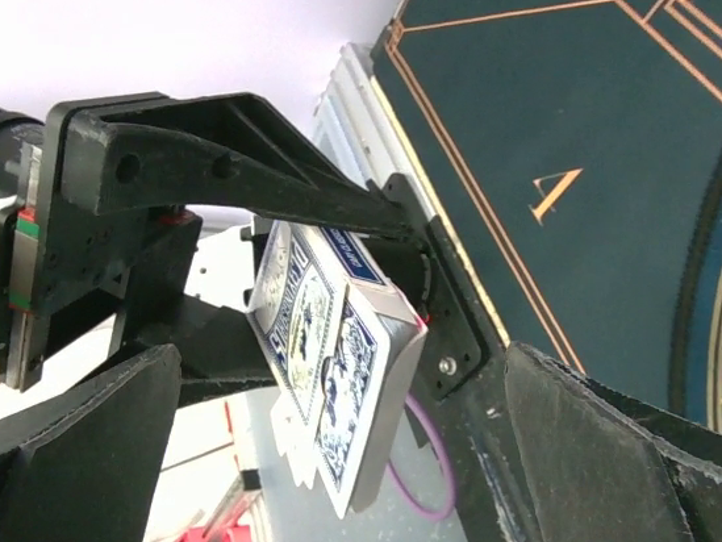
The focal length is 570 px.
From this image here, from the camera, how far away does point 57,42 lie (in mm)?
537

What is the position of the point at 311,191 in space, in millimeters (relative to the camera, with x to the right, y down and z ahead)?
(-17, -26, 189)

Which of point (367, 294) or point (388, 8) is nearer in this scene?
point (367, 294)

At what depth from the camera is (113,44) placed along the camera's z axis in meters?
0.555

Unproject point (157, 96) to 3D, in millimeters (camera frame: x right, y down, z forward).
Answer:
(-61, -52, 168)

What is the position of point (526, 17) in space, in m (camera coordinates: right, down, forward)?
(0.114, -0.175, 0.400)

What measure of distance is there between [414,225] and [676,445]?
0.418 metres

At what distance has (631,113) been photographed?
1.068 ft

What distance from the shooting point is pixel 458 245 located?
1.489 ft

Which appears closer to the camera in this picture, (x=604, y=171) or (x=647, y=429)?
(x=647, y=429)

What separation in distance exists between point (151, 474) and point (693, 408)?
26.5 cm

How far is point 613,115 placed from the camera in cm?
33.6

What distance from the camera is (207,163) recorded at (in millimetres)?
162

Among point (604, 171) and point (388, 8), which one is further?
point (388, 8)

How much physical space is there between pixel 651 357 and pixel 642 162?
4.17 inches

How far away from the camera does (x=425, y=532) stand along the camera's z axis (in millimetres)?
462

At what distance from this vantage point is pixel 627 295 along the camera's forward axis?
1.053 feet

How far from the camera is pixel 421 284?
46.1cm

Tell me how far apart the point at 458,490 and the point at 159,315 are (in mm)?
294

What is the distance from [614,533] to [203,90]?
62.6cm

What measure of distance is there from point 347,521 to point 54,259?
50.2 centimetres

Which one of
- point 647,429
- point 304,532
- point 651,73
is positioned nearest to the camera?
point 647,429

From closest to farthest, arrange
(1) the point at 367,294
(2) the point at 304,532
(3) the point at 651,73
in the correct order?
(1) the point at 367,294 < (3) the point at 651,73 < (2) the point at 304,532
